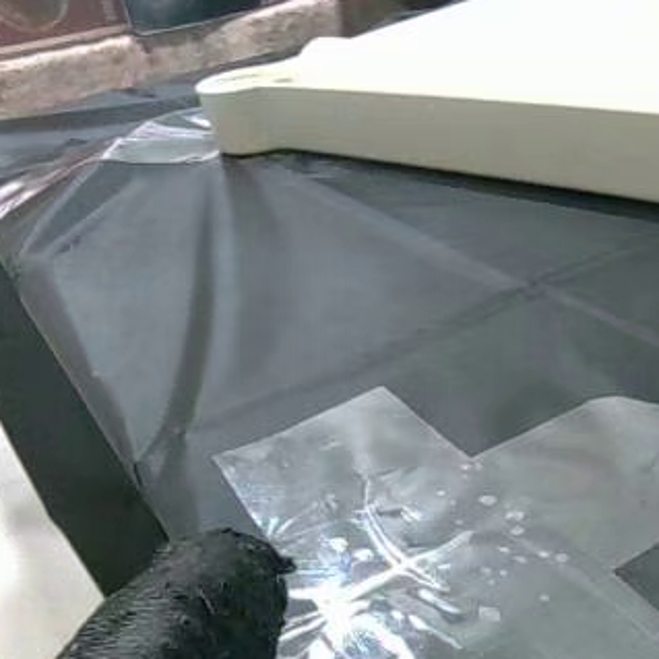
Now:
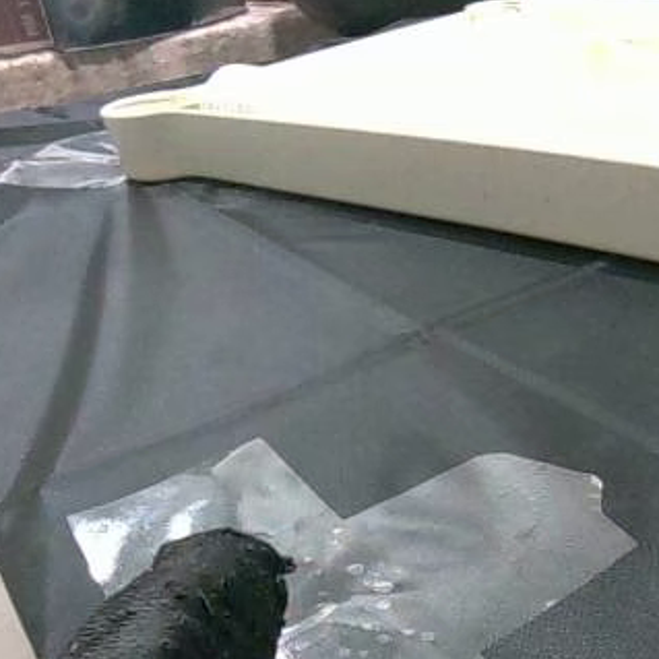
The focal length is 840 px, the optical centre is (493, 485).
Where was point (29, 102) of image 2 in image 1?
[111, 85]
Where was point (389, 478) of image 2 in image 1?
[510, 419]
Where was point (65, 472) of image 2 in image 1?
[203, 418]
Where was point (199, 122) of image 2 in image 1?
[289, 96]
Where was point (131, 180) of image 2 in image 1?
[224, 154]
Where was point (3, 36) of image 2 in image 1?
[83, 21]
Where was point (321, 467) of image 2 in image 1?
[443, 411]
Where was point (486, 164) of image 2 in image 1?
[579, 126]
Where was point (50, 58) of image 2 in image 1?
[128, 42]
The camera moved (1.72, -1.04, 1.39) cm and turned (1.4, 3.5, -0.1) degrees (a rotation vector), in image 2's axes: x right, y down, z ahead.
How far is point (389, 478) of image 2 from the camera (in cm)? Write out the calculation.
Match in image 1: (510, 419)
Lens distortion: small
Without the rotation = (510, 419) rotated by (-1.4, -3.5, 0.1) degrees = (459, 440)
Disparity in x = 459 − 389 = 70 px
Pixels from centre = 459 − 493 = -34 px
Depth = (focal length × move right − pixels from centre × move ahead) ÷ disparity = (840 × 1.72 − (-34) × 1.39) ÷ 70 = (1444.8 − (-47.26)) ÷ 70 = 1492.06 ÷ 70 = 21.3 cm
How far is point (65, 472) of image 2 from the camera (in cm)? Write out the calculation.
Match in image 1: (203, 418)
Lens distortion: small
Without the rotation = (203, 418) rotated by (-1.4, -3.5, 0.1) degrees = (145, 437)
Disparity in x = 145 − 65 = 80 px
Pixels from centre = 145 − 493 = -348 px
Depth = (focal length × move right − pixels from centre × move ahead) ÷ disparity = (840 × 1.72 − (-348) × 1.39) ÷ 80 = (1444.8 − (-483.72)) ÷ 80 = 1928.52 ÷ 80 = 24.1 cm
